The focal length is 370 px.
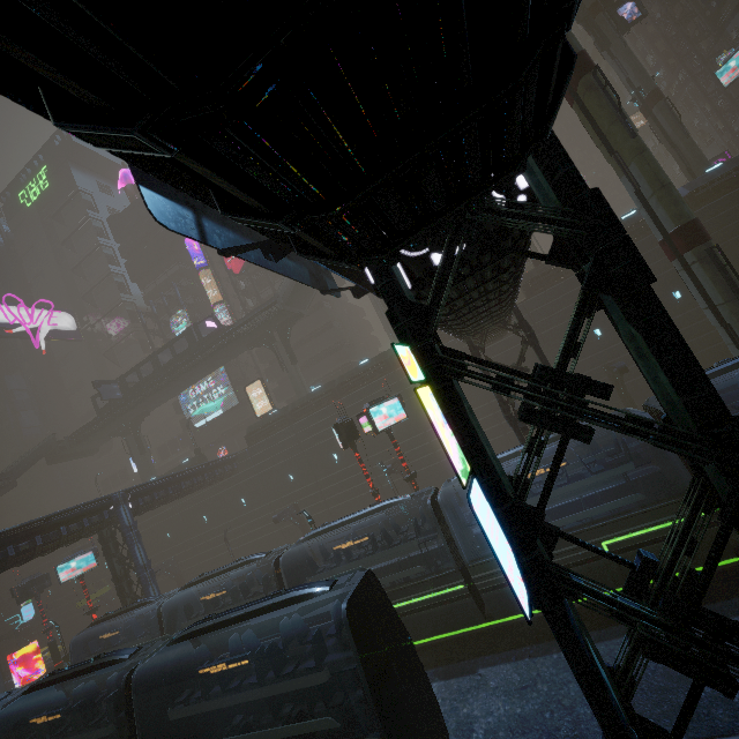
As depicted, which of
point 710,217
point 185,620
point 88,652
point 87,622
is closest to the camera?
point 185,620

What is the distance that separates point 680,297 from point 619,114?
1645cm

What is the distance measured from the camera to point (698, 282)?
15977mm

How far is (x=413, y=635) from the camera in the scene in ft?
48.9

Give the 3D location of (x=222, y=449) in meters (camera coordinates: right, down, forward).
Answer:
(-21.15, 11.53, 53.09)

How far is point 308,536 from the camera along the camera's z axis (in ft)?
57.3

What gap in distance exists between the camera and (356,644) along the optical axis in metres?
8.56

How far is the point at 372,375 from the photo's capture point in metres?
34.4

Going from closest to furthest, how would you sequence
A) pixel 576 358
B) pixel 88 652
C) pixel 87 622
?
pixel 576 358 → pixel 88 652 → pixel 87 622

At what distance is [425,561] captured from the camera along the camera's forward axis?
674 inches

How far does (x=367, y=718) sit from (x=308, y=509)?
27.5 metres

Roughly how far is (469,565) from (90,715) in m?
13.8

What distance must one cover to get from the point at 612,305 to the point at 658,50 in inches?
2980

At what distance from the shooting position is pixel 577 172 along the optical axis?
14.6 feet

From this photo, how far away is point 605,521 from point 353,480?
24.7 m

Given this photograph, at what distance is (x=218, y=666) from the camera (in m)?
9.80

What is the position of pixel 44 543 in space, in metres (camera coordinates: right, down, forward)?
(-19.83, 10.60, 22.55)

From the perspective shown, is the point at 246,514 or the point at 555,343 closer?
the point at 555,343

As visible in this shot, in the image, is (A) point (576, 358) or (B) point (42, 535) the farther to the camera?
(B) point (42, 535)

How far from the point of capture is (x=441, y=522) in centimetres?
1489

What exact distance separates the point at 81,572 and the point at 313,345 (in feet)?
102

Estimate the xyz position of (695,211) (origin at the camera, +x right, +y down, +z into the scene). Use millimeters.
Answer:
(22677, -10957, 25688)

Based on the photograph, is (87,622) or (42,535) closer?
(42,535)
